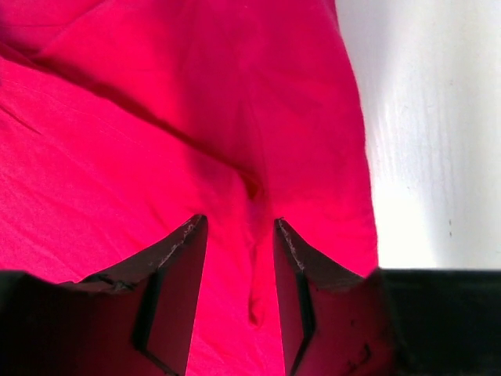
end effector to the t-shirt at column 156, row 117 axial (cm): 6.0
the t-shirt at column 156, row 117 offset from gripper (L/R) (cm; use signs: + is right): -4.7
